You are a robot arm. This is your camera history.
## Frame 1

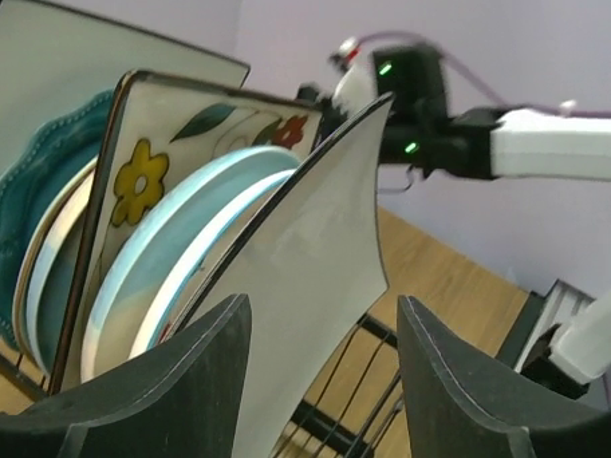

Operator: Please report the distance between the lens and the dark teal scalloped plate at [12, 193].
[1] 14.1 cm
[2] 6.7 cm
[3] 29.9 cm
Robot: 3
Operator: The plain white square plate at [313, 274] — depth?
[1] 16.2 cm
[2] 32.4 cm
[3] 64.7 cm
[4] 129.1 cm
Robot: 2
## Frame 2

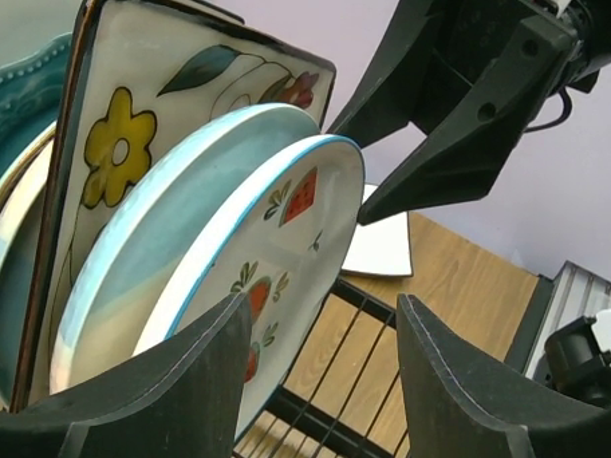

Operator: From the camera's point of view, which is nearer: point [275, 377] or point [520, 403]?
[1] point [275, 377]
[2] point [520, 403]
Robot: 2
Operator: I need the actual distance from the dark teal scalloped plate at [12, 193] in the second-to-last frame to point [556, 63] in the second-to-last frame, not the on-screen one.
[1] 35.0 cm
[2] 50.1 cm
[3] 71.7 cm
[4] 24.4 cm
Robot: 3
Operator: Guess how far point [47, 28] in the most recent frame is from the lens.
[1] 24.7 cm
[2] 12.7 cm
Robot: 1
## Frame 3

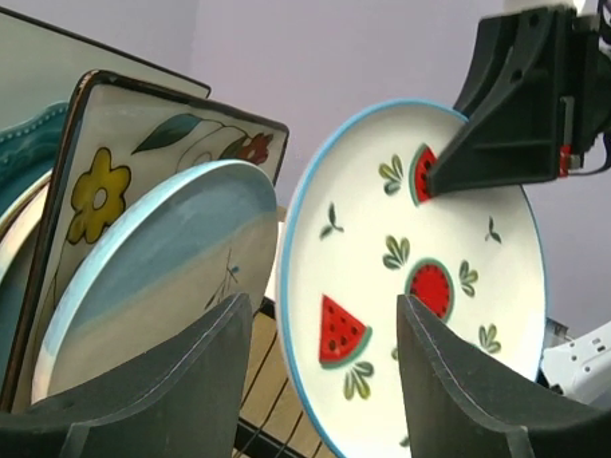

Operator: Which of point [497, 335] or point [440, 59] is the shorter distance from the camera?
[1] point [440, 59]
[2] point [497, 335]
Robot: 2
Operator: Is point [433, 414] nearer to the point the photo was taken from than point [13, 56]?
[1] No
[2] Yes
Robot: 2
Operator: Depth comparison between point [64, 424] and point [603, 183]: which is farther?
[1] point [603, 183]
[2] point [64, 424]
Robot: 1
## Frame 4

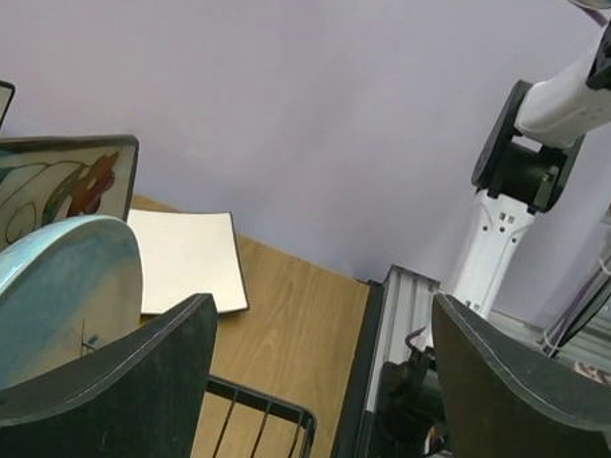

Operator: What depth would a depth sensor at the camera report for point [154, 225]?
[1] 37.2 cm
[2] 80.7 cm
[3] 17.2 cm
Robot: 2
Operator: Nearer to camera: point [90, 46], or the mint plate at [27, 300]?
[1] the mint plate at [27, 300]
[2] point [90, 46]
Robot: 1
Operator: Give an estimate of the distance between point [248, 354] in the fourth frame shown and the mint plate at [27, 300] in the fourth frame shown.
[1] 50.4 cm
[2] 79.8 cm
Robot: 1
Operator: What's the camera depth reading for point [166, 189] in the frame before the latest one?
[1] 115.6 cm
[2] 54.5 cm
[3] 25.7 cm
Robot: 3
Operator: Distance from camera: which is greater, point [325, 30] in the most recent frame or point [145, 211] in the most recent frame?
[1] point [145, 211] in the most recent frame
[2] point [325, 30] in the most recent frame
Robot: 1
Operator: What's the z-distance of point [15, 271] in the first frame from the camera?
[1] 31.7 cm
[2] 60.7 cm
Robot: 1
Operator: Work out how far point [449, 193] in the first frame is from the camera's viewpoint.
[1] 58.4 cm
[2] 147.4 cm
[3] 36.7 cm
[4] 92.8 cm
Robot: 4
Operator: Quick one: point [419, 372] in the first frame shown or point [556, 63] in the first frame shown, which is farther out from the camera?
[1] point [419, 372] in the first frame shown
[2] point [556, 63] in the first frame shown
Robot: 2
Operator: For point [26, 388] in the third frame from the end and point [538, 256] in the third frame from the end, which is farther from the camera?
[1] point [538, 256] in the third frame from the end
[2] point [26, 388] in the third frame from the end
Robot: 1
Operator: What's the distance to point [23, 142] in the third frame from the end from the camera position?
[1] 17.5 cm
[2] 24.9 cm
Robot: 2
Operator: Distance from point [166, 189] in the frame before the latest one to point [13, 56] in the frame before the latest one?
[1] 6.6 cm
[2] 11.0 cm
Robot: 2
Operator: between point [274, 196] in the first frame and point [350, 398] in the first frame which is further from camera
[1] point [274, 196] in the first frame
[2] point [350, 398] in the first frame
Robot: 2
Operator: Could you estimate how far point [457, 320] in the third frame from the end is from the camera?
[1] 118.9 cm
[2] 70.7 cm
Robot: 2
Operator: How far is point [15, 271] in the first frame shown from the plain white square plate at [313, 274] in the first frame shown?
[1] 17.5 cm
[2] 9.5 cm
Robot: 1
